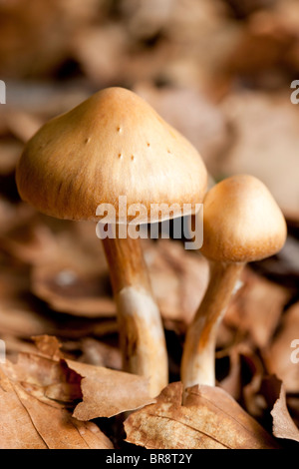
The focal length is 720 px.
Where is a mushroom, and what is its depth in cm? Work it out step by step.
Location: (106, 177)
Edge pixels: (94, 96), (159, 389)
Size in pixels = sqrt((159 - 94)^2 + (389 - 96)^2) = 300 px
Real size: about 6.6 cm
Depth = focal length * real size / size in pixels = 720 * 6.6 / 300 = 15.8 cm
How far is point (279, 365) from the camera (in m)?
0.19
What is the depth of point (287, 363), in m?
0.19
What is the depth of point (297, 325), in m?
0.20
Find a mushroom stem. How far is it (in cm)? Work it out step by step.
Location: (137, 312)
Edge pixels: (117, 236), (156, 394)
Size in pixels = sqrt((156 - 117)^2 + (394 - 236)^2) = 163 px
Real size: about 4.1 cm
Depth = focal length * real size / size in pixels = 720 * 4.1 / 163 = 18.1 cm
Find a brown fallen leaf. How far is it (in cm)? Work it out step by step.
Location: (196, 422)
Edge pixels: (129, 418), (274, 440)
Size in pixels = sqrt((274 - 129)^2 + (440 - 418)^2) = 147 px
Real size: about 3.3 cm
Depth = focal length * real size / size in pixels = 720 * 3.3 / 147 = 16.2 cm
